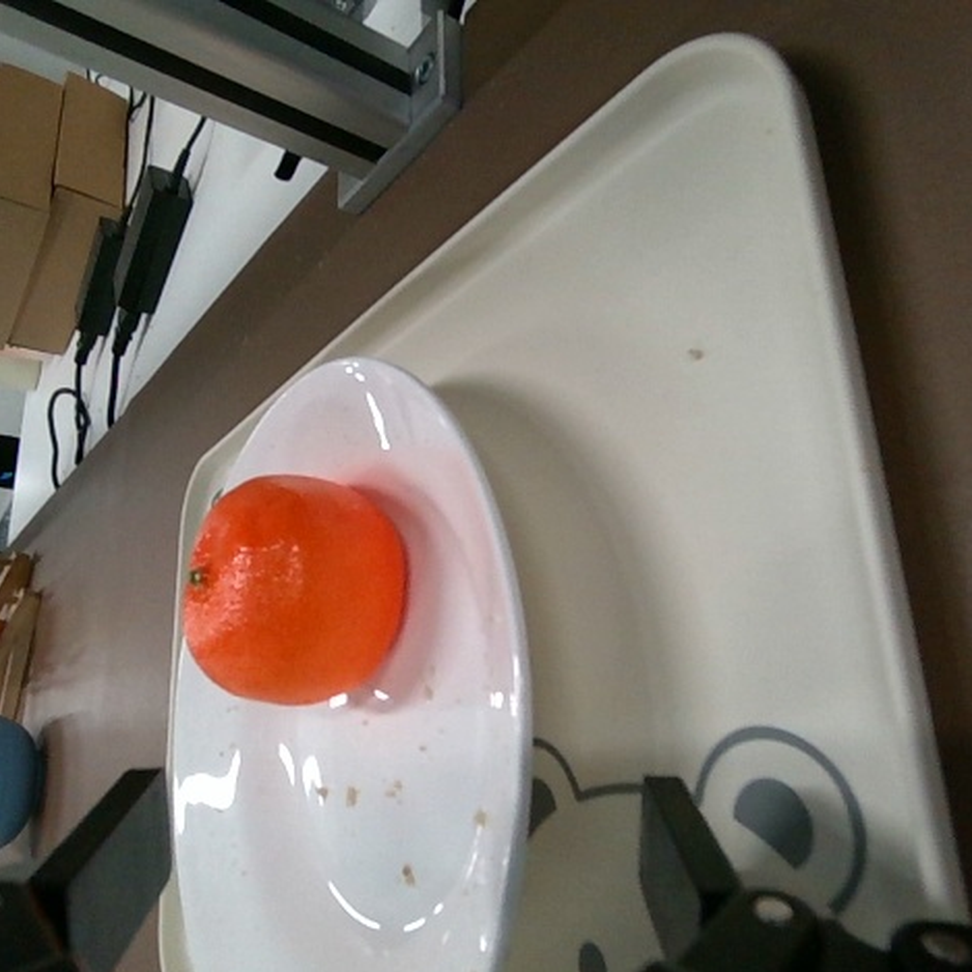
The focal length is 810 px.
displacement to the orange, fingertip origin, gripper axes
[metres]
Left 0.04 m, up 0.03 m, forward 0.07 m.
